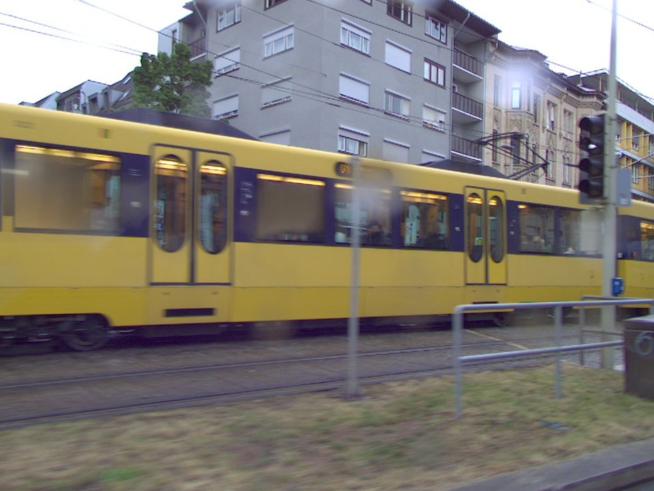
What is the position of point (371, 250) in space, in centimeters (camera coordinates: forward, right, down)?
(1150, 85, 9)

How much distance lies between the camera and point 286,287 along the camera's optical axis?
10.2 m

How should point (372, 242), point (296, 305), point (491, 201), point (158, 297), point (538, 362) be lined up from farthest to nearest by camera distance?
point (491, 201) > point (372, 242) > point (296, 305) > point (158, 297) > point (538, 362)

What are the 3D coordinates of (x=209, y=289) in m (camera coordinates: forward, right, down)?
(9.27, -1.90, 0.69)

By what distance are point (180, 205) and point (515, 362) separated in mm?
6816

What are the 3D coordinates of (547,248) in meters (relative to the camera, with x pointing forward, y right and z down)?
(15.09, 5.40, 0.08)

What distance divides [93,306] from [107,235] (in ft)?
3.31

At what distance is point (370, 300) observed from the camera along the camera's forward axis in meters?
11.5

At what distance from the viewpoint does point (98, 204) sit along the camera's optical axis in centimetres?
1041

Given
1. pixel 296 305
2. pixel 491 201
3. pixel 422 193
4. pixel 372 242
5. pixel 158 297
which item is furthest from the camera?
pixel 422 193

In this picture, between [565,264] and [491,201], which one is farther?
[565,264]

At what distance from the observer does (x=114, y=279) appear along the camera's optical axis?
327 inches

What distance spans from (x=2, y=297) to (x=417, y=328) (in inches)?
313

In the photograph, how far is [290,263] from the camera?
33.6 feet

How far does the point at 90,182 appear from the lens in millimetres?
10458

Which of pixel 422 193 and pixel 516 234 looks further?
pixel 422 193

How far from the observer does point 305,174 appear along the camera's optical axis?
10.6 m

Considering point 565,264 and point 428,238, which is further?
point 565,264

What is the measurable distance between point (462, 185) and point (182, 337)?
7119mm

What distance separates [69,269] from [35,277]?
47cm

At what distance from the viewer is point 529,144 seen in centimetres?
4684

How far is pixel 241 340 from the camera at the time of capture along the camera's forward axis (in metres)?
9.55

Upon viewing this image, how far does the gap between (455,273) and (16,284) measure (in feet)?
29.0
